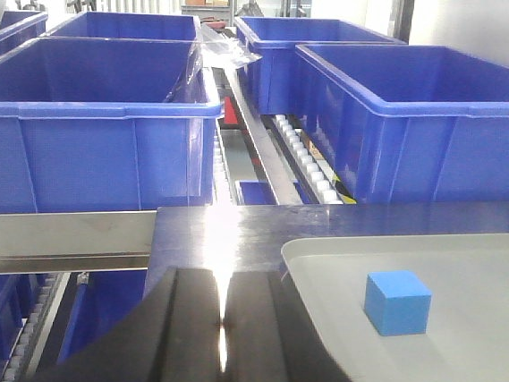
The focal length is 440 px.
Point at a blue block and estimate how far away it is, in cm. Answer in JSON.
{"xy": [396, 304], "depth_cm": 31.6}
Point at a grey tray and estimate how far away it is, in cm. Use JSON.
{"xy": [440, 379], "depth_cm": 29.0}
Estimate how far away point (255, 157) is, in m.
0.75
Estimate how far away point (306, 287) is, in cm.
38.9
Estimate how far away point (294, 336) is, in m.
0.09
